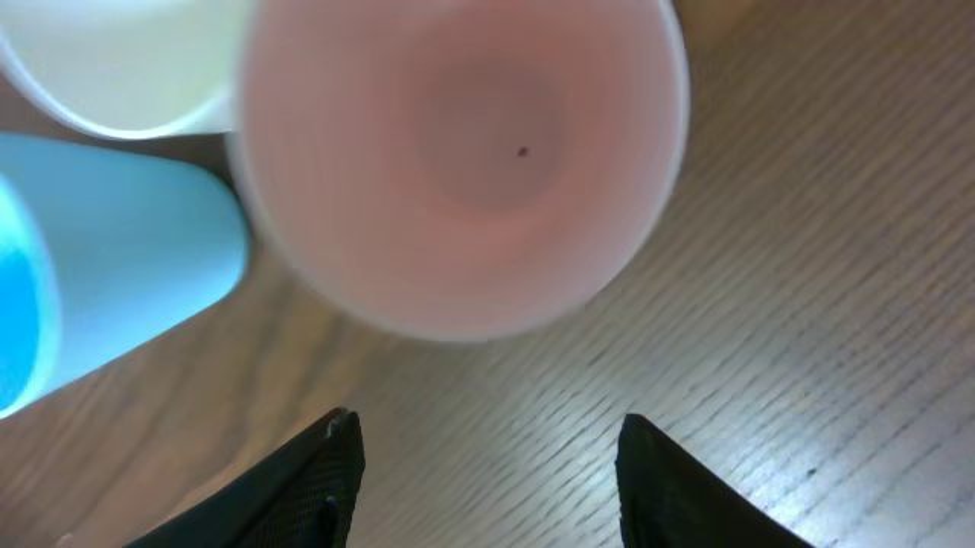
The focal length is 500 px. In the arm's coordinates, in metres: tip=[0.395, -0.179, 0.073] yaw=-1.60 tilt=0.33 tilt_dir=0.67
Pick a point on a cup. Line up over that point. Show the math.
Cup: pixel (124, 229)
Where the gripper would land: (534, 331)
Error right in the image ≈ -0.107 m
Error up in the image ≈ 0.038 m
Image right, in the arm's axes = (cos(yaw), sin(yaw)) = (cos(-1.60), sin(-1.60)) = (-0.029, -1.000)
Image up, in the arm's axes = (-sin(yaw), cos(yaw)) = (1.000, -0.029)
Move = error right * image right + error up * image up = -0.107 * (-0.029, -1.000) + 0.038 * (1.000, -0.029) = (0.041, 0.106) m
Goal = tip + move = (0.395, -0.179) + (0.041, 0.106) = (0.436, -0.073) m
Length of the move = sqrt(0.041^2 + 0.106^2) = 0.114 m
Lined up before moving (within 0.02 m)? 0.114 >= 0.02, so no
